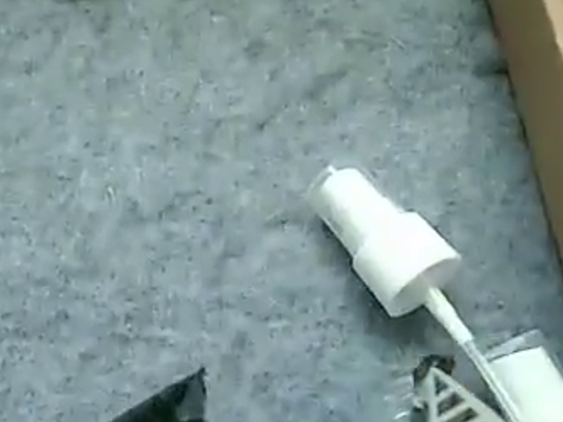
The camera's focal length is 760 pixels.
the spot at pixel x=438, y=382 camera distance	12.8 centimeters.
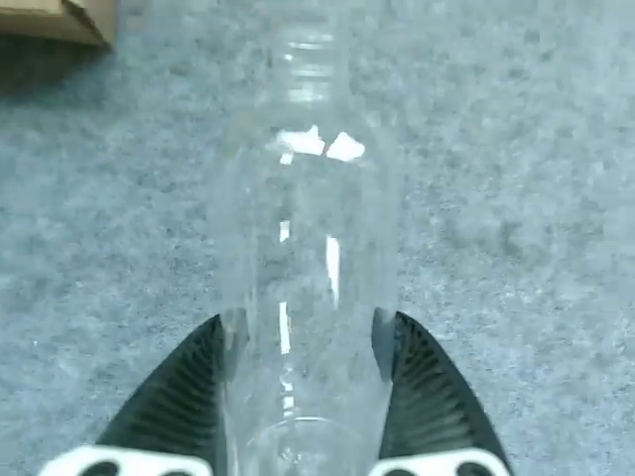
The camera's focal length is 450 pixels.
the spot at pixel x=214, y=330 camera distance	10.5 centimeters.
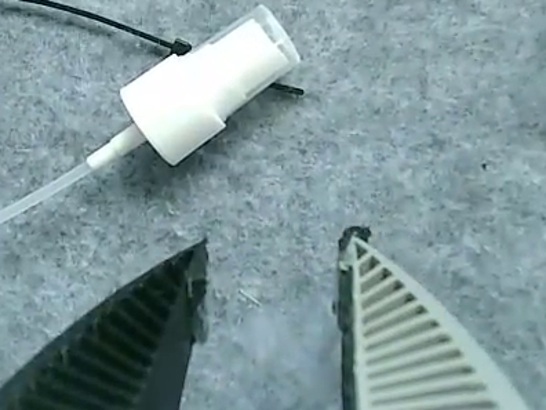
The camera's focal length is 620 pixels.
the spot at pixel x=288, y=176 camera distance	15.9 centimeters.
